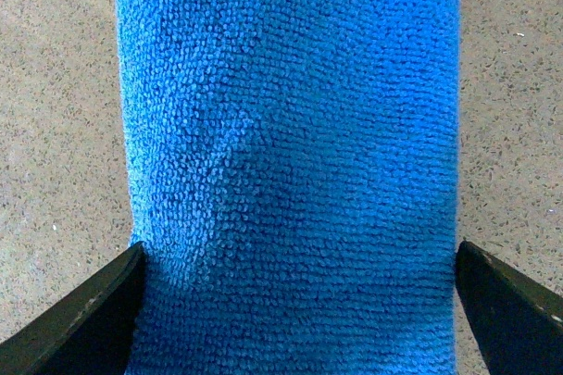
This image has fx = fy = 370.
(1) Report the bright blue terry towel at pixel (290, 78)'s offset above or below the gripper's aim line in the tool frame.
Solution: It's 4.7cm up.
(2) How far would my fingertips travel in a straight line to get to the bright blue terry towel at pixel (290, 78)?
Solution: I estimate 4.8cm.
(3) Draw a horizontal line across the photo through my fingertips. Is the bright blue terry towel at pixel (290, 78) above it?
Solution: Yes.
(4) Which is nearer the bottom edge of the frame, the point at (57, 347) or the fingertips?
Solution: The point at (57, 347) is closer to the bottom edge than the fingertips.
